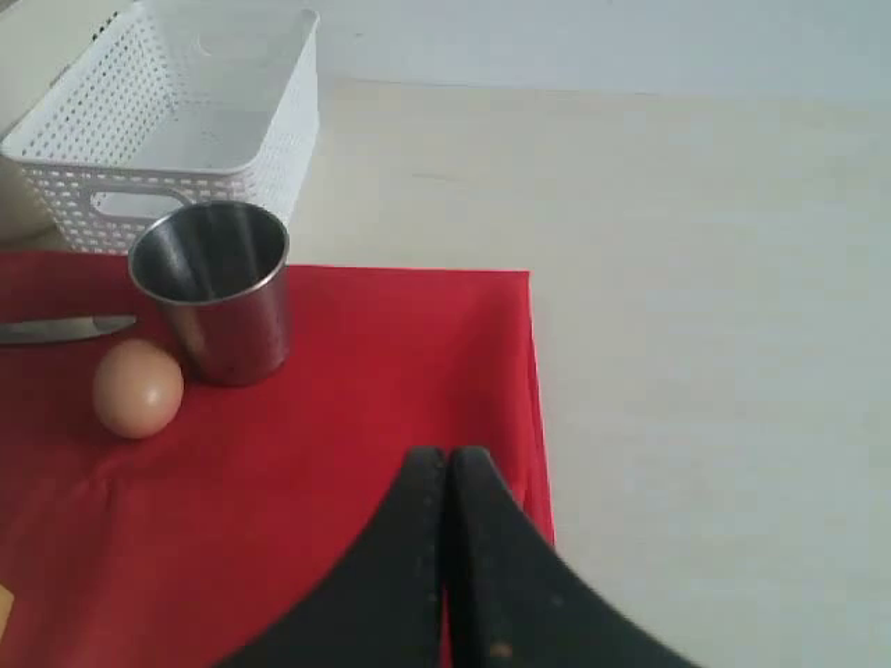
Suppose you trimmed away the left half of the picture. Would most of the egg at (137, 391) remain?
No.
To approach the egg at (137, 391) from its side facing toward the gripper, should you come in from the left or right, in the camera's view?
Right.
